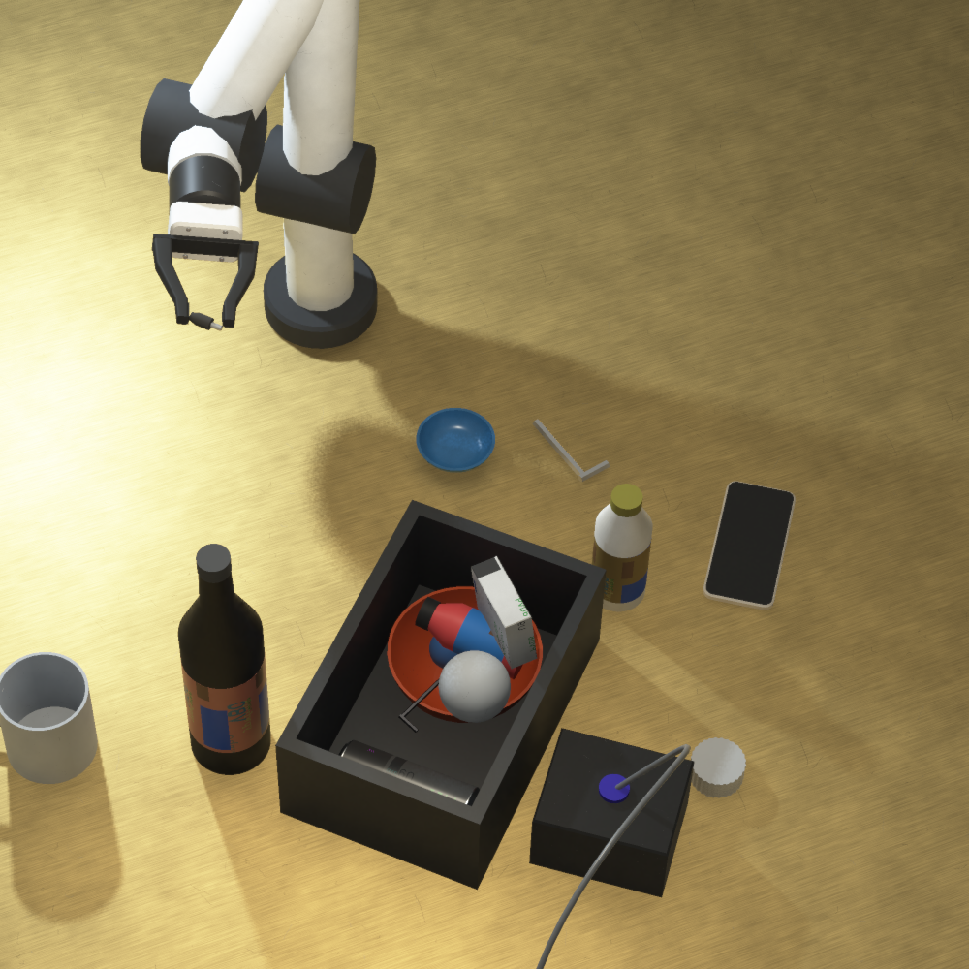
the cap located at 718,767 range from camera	2.7 m.
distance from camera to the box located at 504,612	2.6 m.
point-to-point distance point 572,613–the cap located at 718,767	0.2 m.
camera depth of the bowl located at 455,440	2.9 m.
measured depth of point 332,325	3.0 m.
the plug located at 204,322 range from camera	2.6 m.
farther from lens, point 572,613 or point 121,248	Point 121,248.
